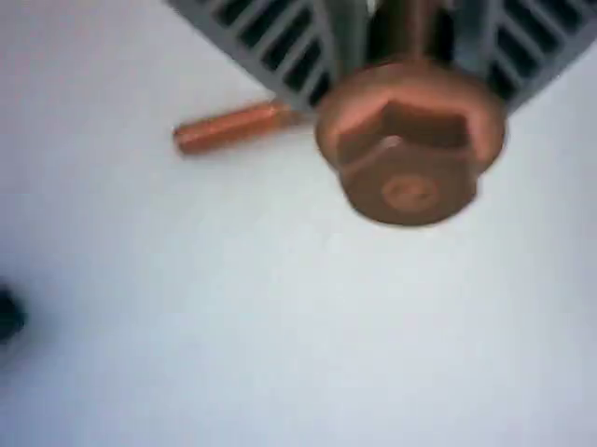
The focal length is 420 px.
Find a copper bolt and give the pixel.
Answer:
[410, 150]

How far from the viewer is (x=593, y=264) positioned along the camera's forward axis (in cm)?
22.9
